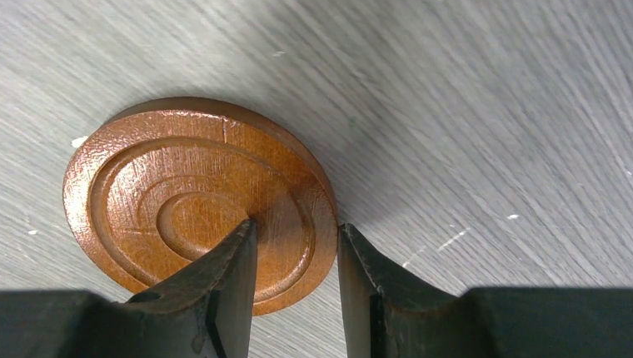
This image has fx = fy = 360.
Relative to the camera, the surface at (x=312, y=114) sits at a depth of 4.9 inches.
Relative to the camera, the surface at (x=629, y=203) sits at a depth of 5.7 inches.
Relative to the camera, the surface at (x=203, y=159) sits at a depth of 5.0 inches.
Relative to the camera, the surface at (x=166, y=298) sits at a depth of 2.8 inches.
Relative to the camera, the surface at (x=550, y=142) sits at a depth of 5.1 inches.
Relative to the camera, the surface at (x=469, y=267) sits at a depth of 6.5 inches.
